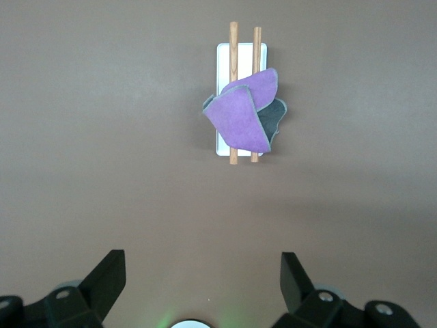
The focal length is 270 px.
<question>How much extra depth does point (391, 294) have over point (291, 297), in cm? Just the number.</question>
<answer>51.2</answer>
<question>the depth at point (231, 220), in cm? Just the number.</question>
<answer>63.5</answer>
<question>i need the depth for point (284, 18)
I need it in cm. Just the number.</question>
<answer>55.7</answer>
